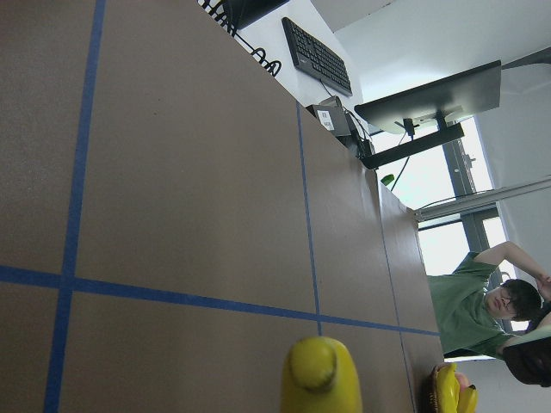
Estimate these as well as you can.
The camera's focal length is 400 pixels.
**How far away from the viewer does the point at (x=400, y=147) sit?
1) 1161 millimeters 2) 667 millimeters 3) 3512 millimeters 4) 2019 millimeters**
1

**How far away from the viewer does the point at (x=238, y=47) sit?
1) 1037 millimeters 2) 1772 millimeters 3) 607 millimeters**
3

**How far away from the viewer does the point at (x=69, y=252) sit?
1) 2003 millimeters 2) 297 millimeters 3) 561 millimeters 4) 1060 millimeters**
2

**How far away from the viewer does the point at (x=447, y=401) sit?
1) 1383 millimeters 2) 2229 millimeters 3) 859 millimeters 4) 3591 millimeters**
3

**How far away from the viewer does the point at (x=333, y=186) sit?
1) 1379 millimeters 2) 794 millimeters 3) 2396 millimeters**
2

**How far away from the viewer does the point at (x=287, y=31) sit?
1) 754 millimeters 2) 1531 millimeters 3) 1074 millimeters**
3

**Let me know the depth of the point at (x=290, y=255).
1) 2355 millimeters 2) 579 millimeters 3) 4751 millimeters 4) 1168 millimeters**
2

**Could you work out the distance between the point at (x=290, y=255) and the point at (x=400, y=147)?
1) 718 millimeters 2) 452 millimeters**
1

